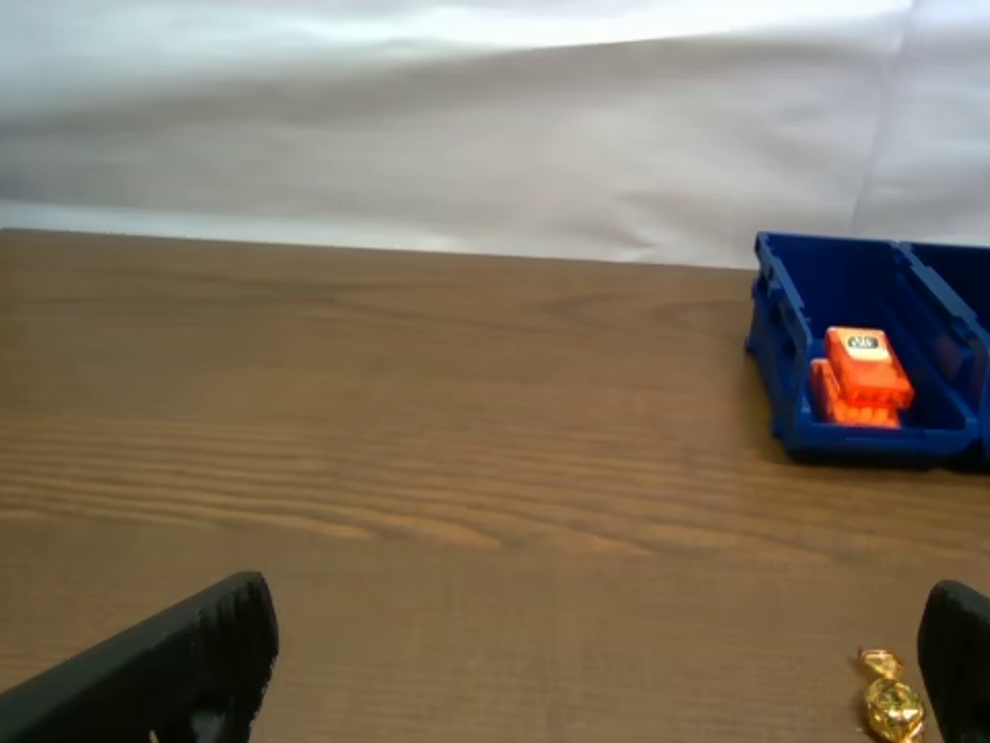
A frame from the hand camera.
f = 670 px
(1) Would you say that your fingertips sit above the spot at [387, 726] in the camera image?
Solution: Yes.
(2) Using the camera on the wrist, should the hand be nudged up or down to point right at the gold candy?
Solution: Down.
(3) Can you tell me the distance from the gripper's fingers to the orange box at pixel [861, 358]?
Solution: 14 in.
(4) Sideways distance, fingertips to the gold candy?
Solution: 5 in to the right.
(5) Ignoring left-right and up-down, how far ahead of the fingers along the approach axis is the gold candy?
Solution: 4 in.
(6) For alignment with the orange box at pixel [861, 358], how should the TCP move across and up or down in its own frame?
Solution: 6 in to the right, 4 in down.
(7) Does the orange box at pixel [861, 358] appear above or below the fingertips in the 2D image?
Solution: Above.
